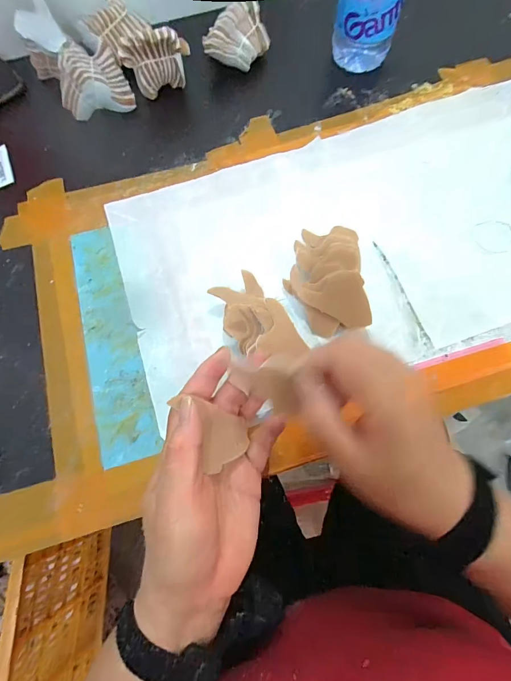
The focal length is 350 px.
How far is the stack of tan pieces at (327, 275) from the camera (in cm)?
33.2
